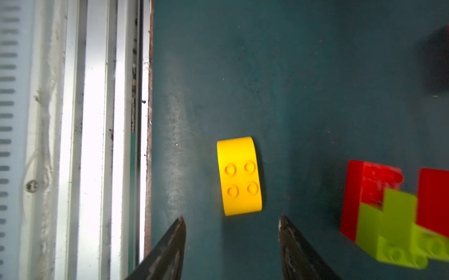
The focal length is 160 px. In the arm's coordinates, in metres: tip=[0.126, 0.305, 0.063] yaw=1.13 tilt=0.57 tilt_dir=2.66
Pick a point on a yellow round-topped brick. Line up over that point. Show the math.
Yellow round-topped brick: pixel (239, 176)
Spot straight below the gripper: (226, 207)
Gap right in the picture ≈ 0.011 m
Gap up in the picture ≈ 0.025 m
Picture right, in the arm's axes = (cos(yaw), sin(yaw)) = (cos(1.13), sin(1.13)) = (0.427, 0.904)
Picture up, in the arm's axes = (-sin(yaw), cos(yaw)) = (-0.904, 0.427)
Move = gap right × picture right + gap up × picture up = 0.011 × (0.427, 0.904) + 0.025 × (-0.904, 0.427) = (-0.018, 0.021) m
New position = tip + move = (0.126, 0.305) + (-0.018, 0.021) = (0.108, 0.326) m
Length of the move = √((-0.018)² + 0.021²) = 0.028 m
Already lined up (within 0.02 m)? 0.028 ≥ 0.02, so no
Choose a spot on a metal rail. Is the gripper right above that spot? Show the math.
Metal rail: pixel (96, 145)
Spot straight below the gripper: (226, 207)
Gap right in the picture ≈ -0.126 m
Gap up in the picture ≈ 0.049 m
Picture right, in the arm's axes = (cos(yaw), sin(yaw)) = (cos(1.13), sin(1.13)) = (0.427, 0.904)
Picture up, in the arm's axes = (-sin(yaw), cos(yaw)) = (-0.904, 0.427)
Move = gap right × picture right + gap up × picture up = -0.126 × (0.427, 0.904) + 0.049 × (-0.904, 0.427) = (-0.098, -0.093) m
New position = tip + move = (0.126, 0.305) + (-0.098, -0.093) = (0.028, 0.212) m
Length of the move = √((-0.098)² + (-0.093)²) = 0.135 m
Lined up (within 0.02 m)? 0.135 ≥ 0.02, so no
